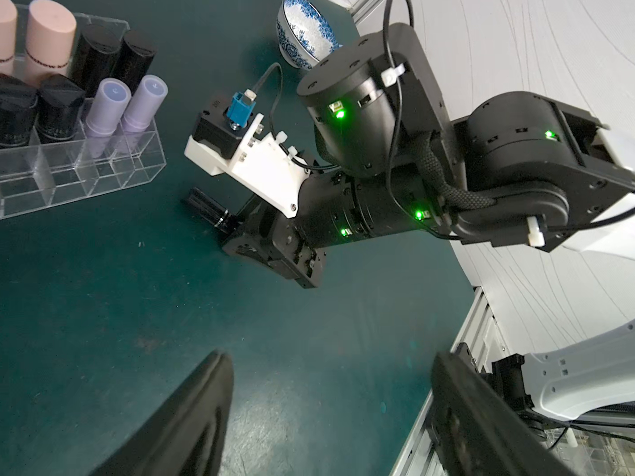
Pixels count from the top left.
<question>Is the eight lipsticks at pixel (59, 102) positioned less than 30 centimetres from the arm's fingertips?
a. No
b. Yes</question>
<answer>b</answer>
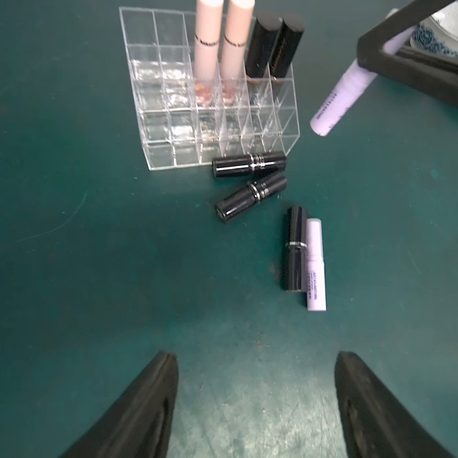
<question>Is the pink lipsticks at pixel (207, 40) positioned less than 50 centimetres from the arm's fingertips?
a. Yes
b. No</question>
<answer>a</answer>
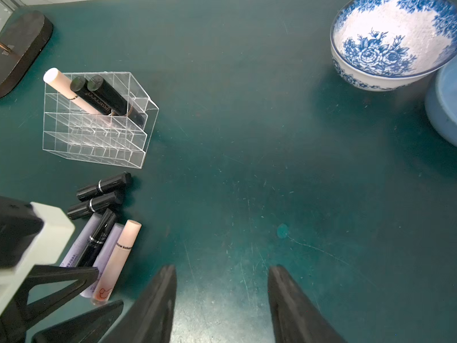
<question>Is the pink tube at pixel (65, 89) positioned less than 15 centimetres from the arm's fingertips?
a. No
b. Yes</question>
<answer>a</answer>
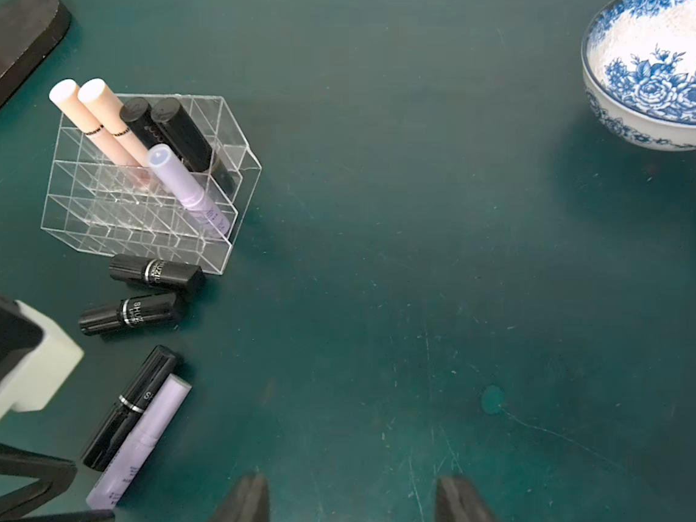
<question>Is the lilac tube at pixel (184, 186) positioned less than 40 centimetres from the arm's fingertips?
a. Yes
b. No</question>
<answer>a</answer>
